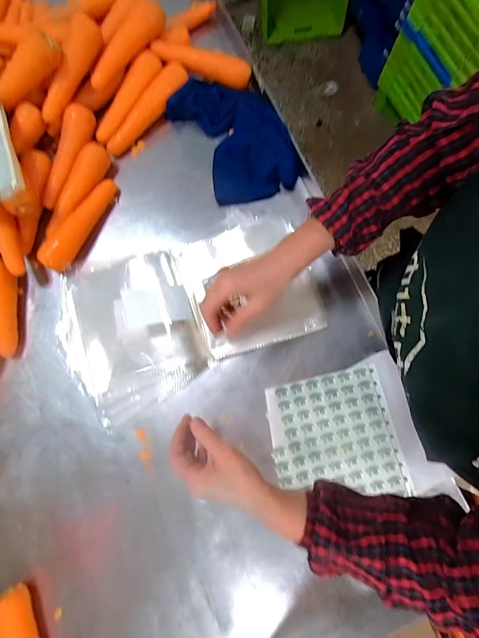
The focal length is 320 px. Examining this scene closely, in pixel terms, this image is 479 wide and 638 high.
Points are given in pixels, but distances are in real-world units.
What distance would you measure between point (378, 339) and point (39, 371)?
22.57 inches

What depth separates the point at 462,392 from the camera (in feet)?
0.870

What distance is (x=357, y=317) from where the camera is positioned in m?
0.527

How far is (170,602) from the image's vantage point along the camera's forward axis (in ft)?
1.550

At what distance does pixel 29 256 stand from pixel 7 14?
1.892 ft

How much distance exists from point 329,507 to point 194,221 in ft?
1.597

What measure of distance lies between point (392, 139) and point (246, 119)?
344 mm

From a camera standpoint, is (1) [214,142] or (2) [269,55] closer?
(1) [214,142]

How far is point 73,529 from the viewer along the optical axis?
1.590ft

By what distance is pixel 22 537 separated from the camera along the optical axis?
1.595 ft

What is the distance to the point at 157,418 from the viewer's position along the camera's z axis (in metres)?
0.521

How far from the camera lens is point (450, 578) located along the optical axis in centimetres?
28.4

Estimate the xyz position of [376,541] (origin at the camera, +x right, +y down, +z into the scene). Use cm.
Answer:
(13.4, 21.7, 31.1)

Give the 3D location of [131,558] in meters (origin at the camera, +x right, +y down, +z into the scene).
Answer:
(-0.165, 0.366, 0.486)

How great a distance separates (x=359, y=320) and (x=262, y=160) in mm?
322

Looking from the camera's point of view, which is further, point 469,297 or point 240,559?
point 240,559

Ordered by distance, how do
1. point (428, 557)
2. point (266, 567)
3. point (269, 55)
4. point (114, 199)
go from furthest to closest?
point (269, 55), point (114, 199), point (266, 567), point (428, 557)

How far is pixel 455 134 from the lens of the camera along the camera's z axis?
300mm

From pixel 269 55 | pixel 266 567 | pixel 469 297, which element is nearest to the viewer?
pixel 469 297

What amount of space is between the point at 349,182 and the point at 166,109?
45.6 centimetres

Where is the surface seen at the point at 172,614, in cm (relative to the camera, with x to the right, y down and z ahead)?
(-9.9, 43.4, 46.8)

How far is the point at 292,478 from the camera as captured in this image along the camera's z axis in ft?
1.560
